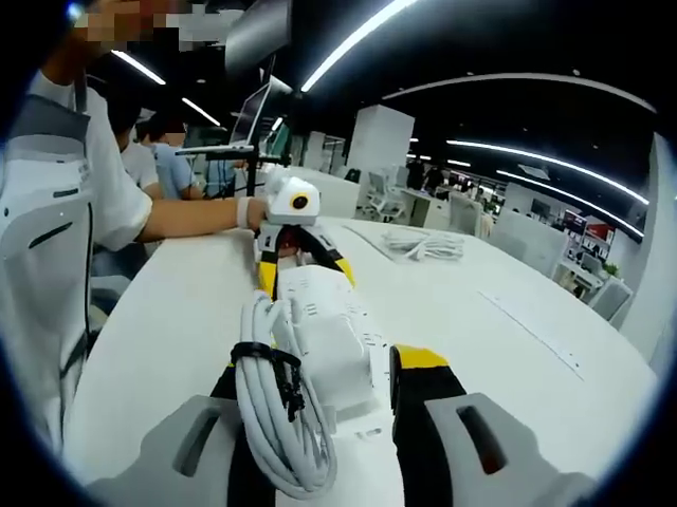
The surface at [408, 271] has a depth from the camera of 0.413 meters.
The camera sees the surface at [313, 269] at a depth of 0.272 meters.
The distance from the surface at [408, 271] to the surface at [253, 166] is 0.758 meters.
